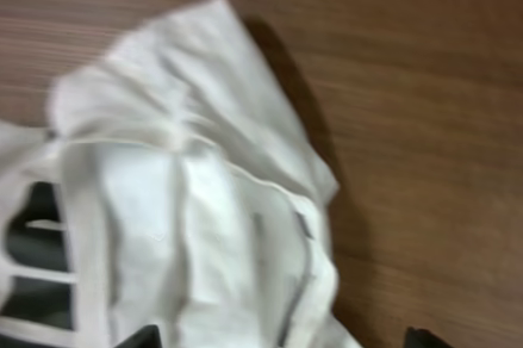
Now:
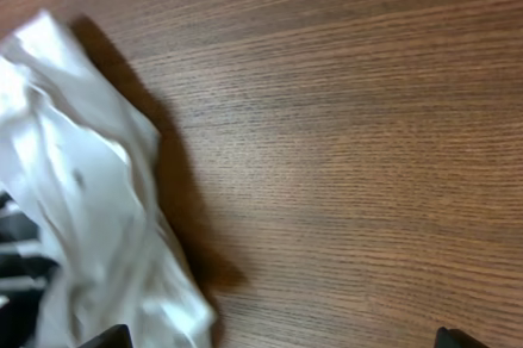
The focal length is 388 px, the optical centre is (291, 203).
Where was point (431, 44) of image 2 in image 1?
out of view
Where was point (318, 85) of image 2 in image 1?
[487, 145]
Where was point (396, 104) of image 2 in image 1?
out of view
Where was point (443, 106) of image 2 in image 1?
out of view
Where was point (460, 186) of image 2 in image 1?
out of view
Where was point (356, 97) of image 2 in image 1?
out of view
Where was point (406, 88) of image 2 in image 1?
out of view
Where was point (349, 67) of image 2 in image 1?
out of view
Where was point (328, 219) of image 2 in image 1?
[458, 279]
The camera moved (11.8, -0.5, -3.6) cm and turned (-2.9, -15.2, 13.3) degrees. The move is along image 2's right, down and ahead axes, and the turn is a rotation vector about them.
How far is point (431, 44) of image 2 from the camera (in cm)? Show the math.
Same point in image 1: out of view, so can't triangulate
Depth by eye ≈ 16.6 cm
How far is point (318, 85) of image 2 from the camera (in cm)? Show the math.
Same point in image 1: (487, 145)
Lens distortion: small
With the camera's turn undone = (487, 145) rotated by (2.9, 15.2, -13.3) degrees = (616, 45)
Disparity in x = 616 - 318 = 298 px
Pixels from centre = 616 - 291 = 325 px
Depth = (focal length * move right - pixels from centre * move ahead) / disparity = (388 * 11.8 - 325 * (-3.6)) / 298 = (4578.4 - (-1170)) / 298 = 5748.4 / 298 = 19.3 cm
